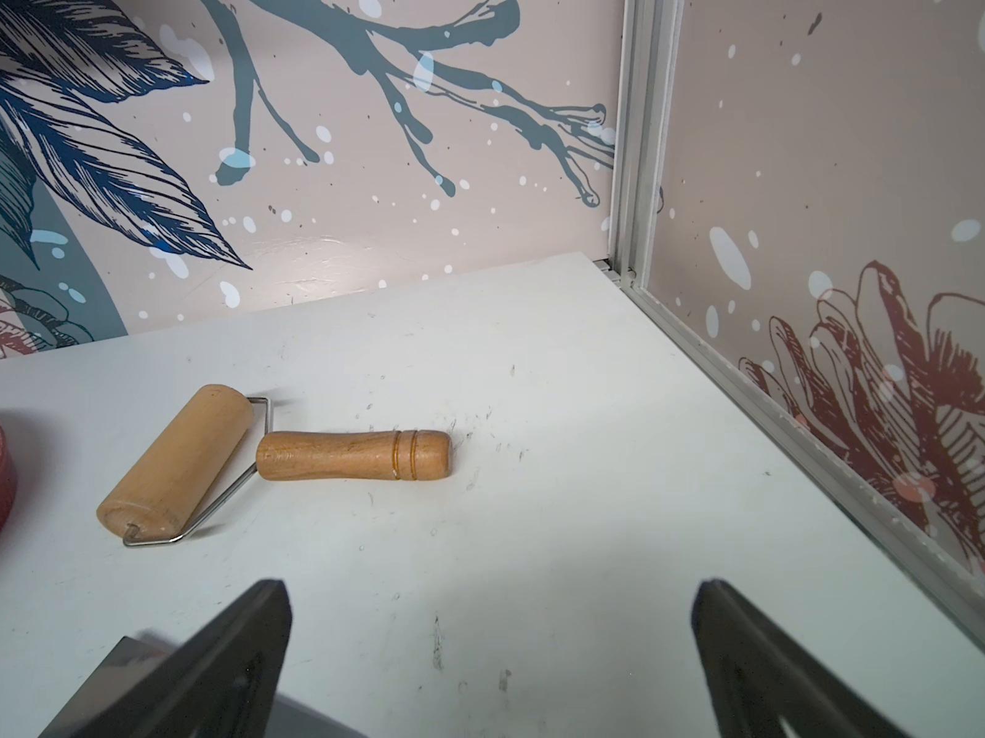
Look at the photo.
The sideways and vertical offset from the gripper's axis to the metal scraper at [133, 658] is 170mm left and 116mm down.
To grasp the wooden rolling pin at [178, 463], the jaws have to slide left.
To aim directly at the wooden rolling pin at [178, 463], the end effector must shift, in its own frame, down.
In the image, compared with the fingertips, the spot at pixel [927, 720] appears lower.
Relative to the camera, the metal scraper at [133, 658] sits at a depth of 196mm.
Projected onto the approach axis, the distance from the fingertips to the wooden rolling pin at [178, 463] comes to 135mm.
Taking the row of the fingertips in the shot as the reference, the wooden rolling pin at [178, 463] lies above it.
